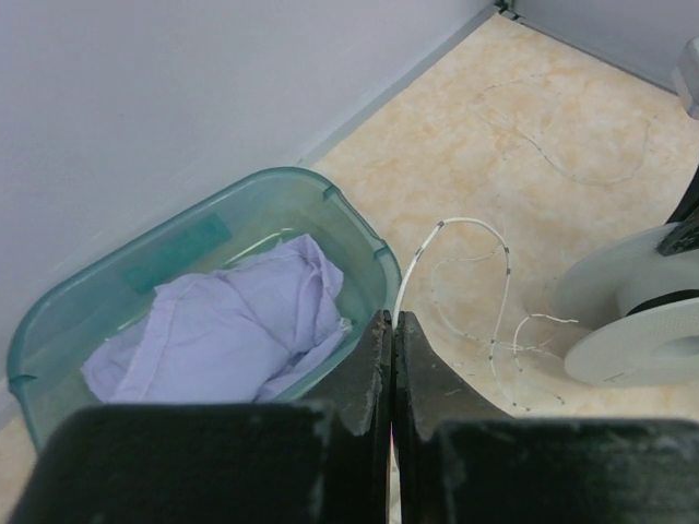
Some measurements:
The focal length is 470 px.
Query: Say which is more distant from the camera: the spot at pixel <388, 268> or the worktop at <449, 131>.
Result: The worktop at <449, 131>.
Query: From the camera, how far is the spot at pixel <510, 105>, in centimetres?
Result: 67.0 cm.
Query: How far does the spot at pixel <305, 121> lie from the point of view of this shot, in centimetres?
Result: 65.5 cm.
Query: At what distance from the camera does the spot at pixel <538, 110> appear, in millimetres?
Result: 659 mm.
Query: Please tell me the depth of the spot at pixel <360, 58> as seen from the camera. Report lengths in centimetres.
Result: 66.1 cm.
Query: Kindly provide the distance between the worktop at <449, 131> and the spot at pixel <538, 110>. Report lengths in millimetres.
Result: 136 mm.
